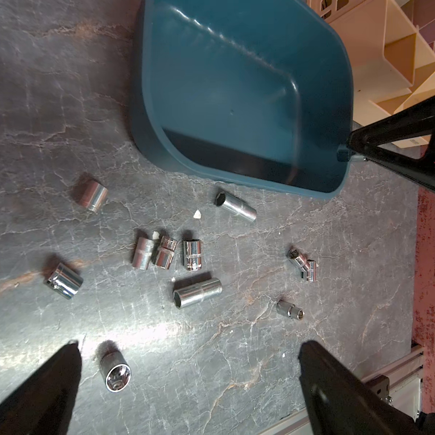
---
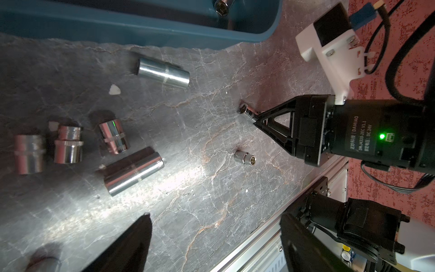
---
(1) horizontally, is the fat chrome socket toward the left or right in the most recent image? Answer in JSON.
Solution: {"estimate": "left"}
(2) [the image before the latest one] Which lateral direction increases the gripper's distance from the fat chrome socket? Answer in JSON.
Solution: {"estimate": "right"}
